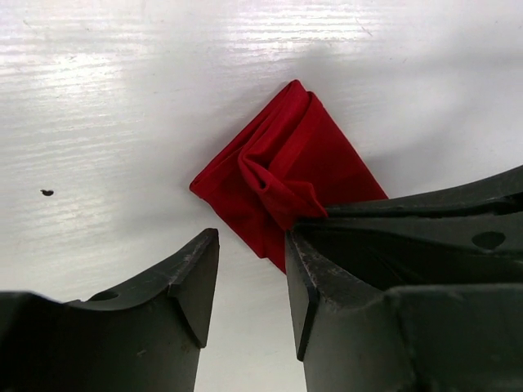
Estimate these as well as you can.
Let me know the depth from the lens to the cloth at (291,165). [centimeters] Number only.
16.8
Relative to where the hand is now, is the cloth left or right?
right
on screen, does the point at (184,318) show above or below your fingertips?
below
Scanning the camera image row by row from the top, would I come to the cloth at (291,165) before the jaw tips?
yes
